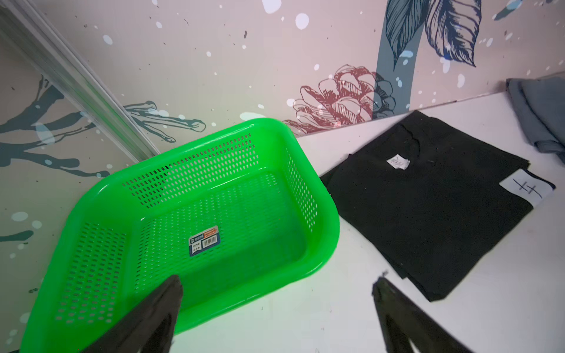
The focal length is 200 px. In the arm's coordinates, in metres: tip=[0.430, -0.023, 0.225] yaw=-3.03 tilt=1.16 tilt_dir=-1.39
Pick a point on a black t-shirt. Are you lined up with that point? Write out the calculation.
Black t-shirt: at (434, 214)
Spot straight below the gripper: (306, 323)
Offset right in the picture ≈ 0.206 m
Offset up in the picture ≈ 0.124 m
Picture right, in the arm's axes = (cos(yaw), sin(yaw)) = (cos(-3.03), sin(-3.03)) = (-0.994, -0.111)
Picture up, in the arm's axes = (-sin(yaw), cos(yaw)) = (0.111, -0.994)
Move = offset right × picture right + offset up × picture up = 0.206 × (-0.994, -0.111) + 0.124 × (0.111, -0.994) = (-0.191, -0.146) m
Goal = tip + move = (0.430, -0.023) + (-0.191, -0.146) = (0.239, -0.169) m
Length of the move = √((-0.191)² + (-0.146)²) = 0.240 m
Lined up (within 0.02 m)? 0.240 ≥ 0.02, so no
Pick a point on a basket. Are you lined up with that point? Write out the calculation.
Basket: at (220, 214)
Spot straight below the gripper: (306, 323)
Offset right in the picture ≈ -0.147 m
Offset up in the picture ≈ 0.161 m
Picture right, in the arm's axes = (cos(yaw), sin(yaw)) = (cos(-3.03), sin(-3.03)) = (-0.994, -0.111)
Picture up, in the arm's axes = (-sin(yaw), cos(yaw)) = (0.111, -0.994)
Move = offset right × picture right + offset up × picture up = -0.147 × (-0.994, -0.111) + 0.161 × (0.111, -0.994) = (0.164, -0.144) m
Goal = tip + move = (0.430, -0.023) + (0.164, -0.144) = (0.594, -0.167) m
Length of the move = √(0.164² + (-0.144)²) = 0.218 m
Lined up (within 0.02 m)? 0.218 ≥ 0.02, so no
